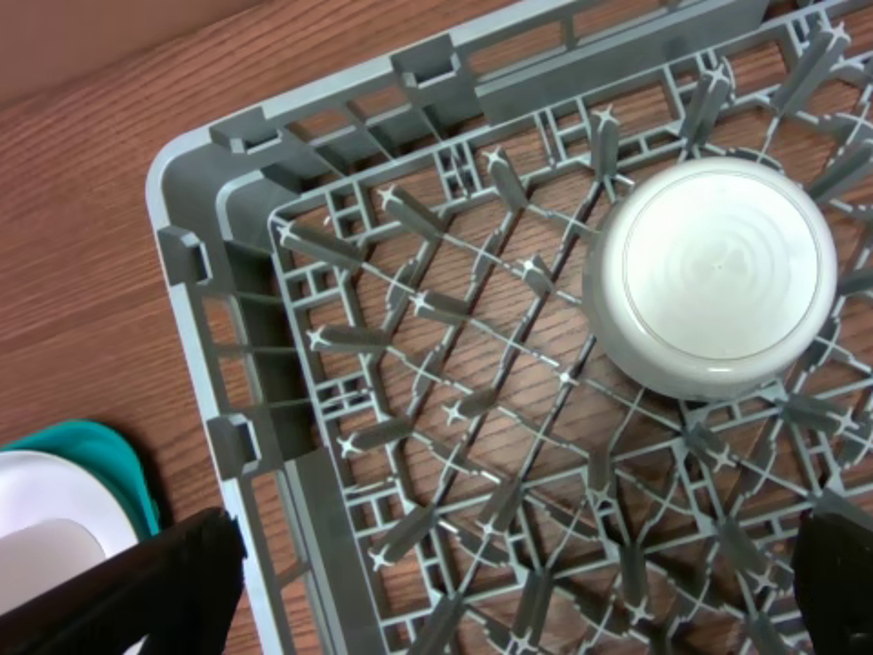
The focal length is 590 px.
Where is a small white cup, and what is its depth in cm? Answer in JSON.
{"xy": [710, 282], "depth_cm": 25.2}
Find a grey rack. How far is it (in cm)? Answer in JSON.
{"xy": [608, 526], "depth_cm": 33.4}
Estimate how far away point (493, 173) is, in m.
0.309
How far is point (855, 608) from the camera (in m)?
0.079
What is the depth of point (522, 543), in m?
0.341
